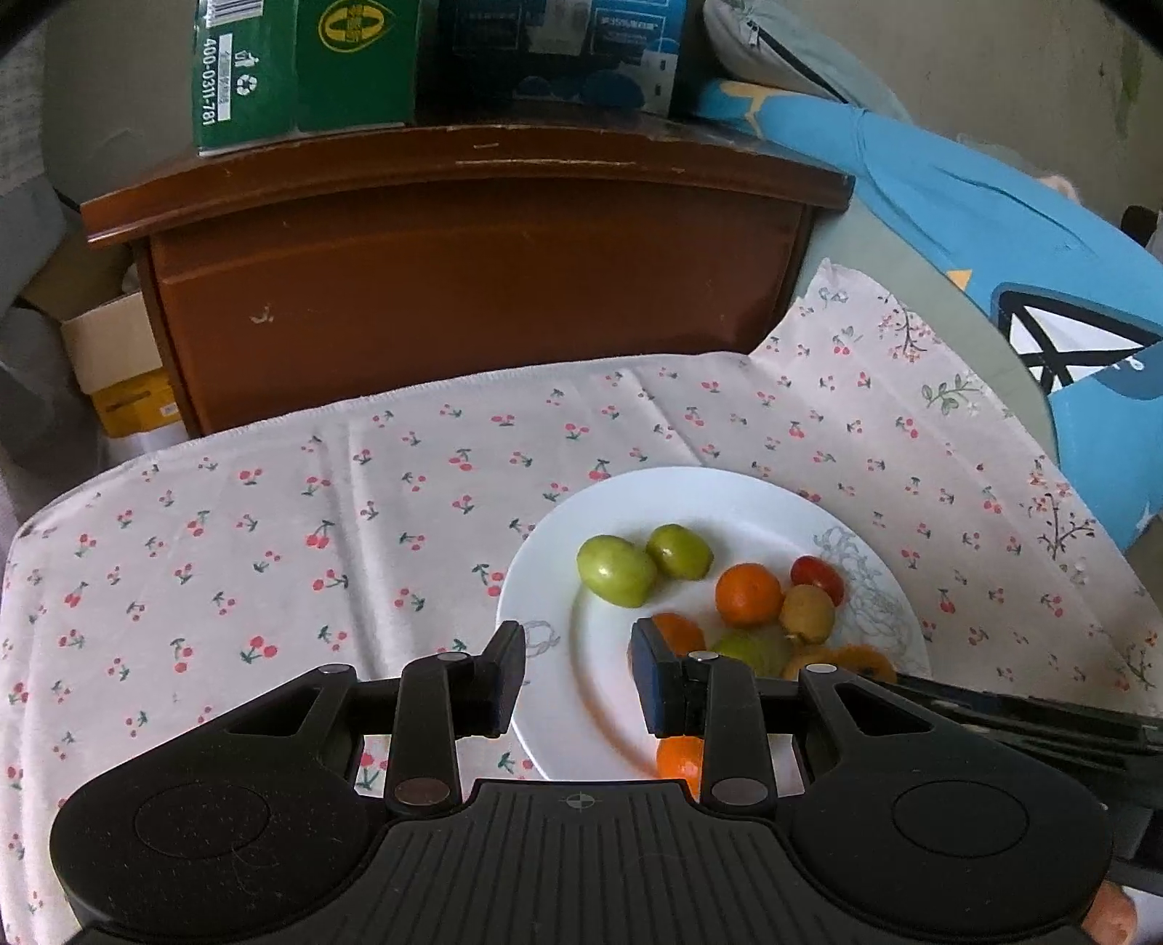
Question: depth from camera for the cardboard box at (296, 90)
Round it. Spell it out.
Answer: seven inches

Question: Which of the green fruit at (619, 572) and the white plate at (579, 723) is at the front, depth-wise?
Answer: the white plate

